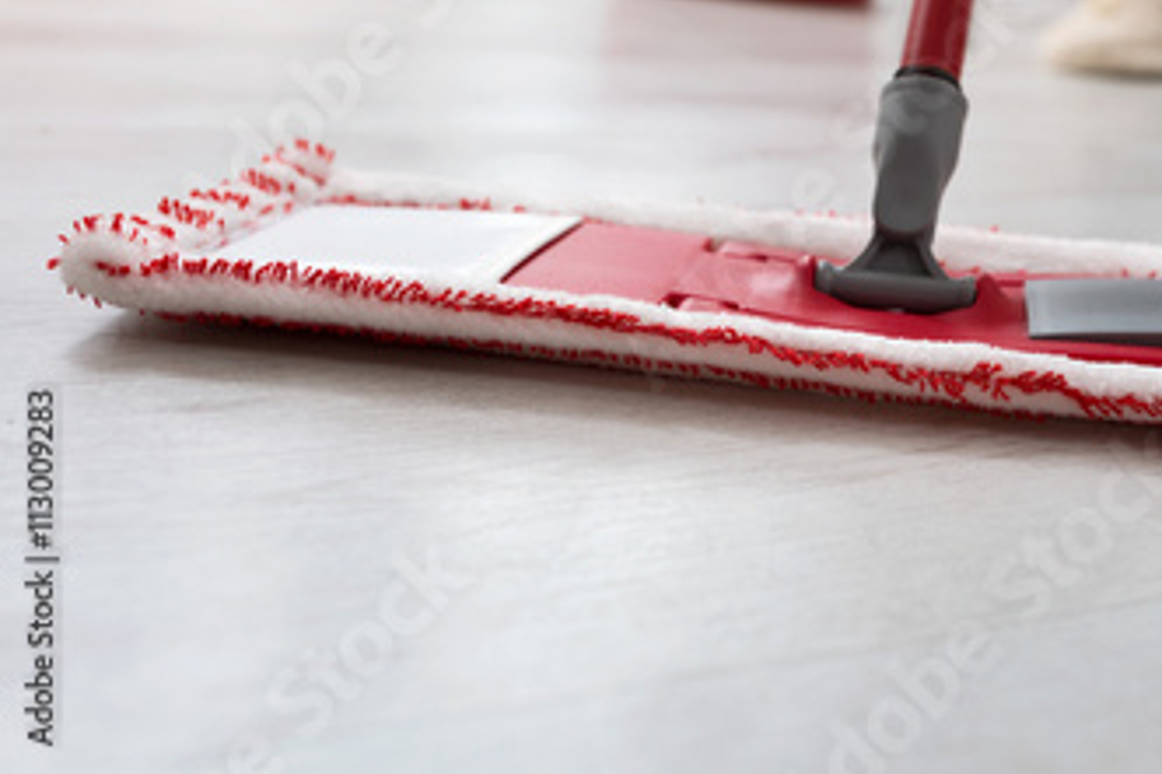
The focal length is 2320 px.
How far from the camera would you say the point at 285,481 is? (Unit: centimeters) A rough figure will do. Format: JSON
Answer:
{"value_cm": 70}
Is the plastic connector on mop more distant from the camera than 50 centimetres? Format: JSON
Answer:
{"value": true}
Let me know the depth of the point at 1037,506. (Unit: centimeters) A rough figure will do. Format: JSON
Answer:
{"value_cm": 72}
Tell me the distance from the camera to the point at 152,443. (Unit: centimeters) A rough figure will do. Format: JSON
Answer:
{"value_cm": 71}
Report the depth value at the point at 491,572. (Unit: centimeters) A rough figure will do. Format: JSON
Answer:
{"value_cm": 66}
